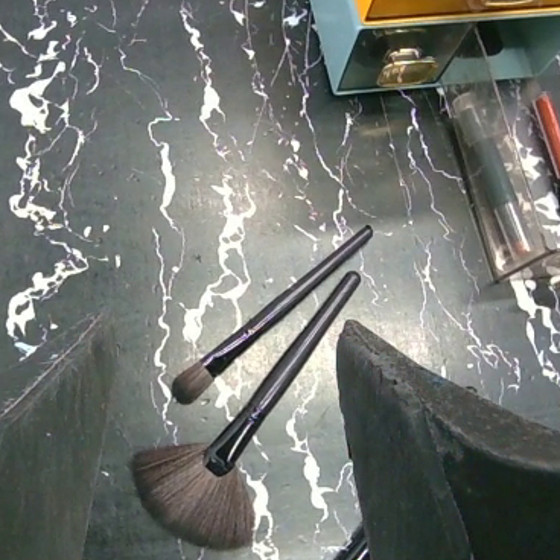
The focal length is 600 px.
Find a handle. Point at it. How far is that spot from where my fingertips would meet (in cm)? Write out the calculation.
Where the fingertips would meet: pixel (223, 334), depth ≈ 14.9 cm
Handle: pixel (222, 452), depth ≈ 33.7 cm
Ahead = object depth - fingertip depth = 33.7 - 14.9 = 18.8 cm
Right of the fingertips ≈ -0.3 cm
Down from the fingertips ≈ 9.1 cm
Total distance = √(ahead² + right² + down²) = √(18.8² + (-0.3)² + 9.1²) = 20.9 cm
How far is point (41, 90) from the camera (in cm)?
41.9
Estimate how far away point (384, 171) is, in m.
0.416
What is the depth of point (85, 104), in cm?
41.8
